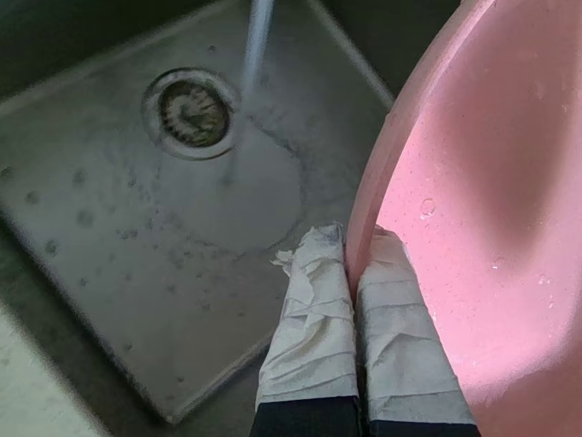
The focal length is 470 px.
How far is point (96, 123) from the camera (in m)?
0.53
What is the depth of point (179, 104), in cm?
57.0
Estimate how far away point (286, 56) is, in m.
0.64
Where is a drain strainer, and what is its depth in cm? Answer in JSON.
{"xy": [191, 99], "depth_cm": 57.7}
